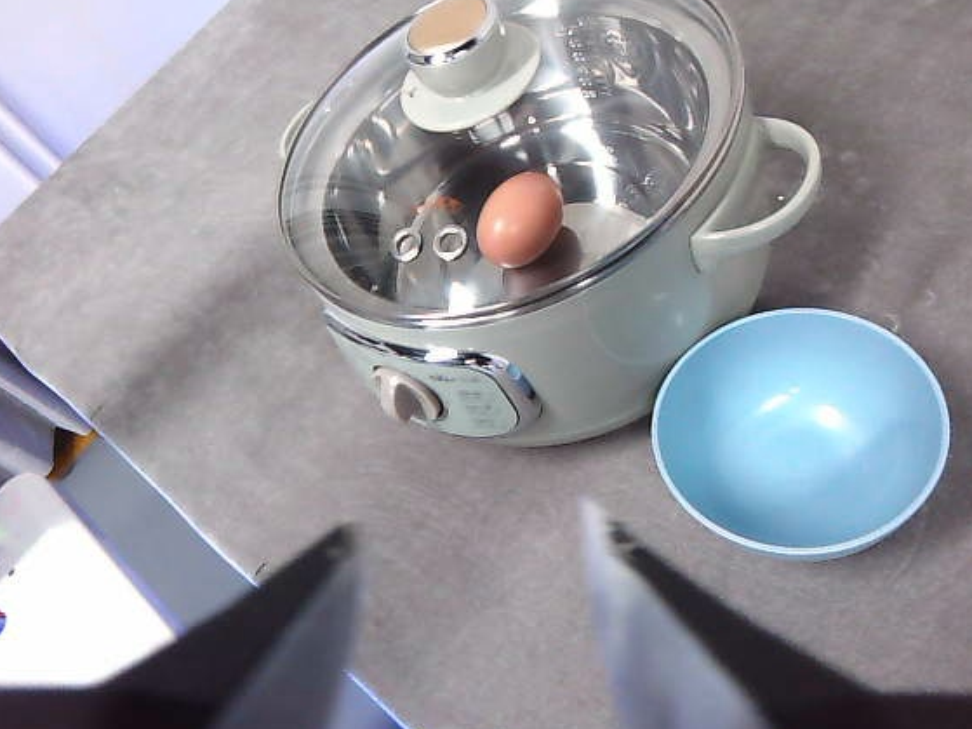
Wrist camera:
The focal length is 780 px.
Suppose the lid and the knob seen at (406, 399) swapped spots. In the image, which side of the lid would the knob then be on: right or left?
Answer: Right.
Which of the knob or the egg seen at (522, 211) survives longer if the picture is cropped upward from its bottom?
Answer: The egg.
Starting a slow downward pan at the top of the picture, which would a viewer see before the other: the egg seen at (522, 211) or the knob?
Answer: The egg.
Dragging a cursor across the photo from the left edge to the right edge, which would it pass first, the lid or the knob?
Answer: The knob.
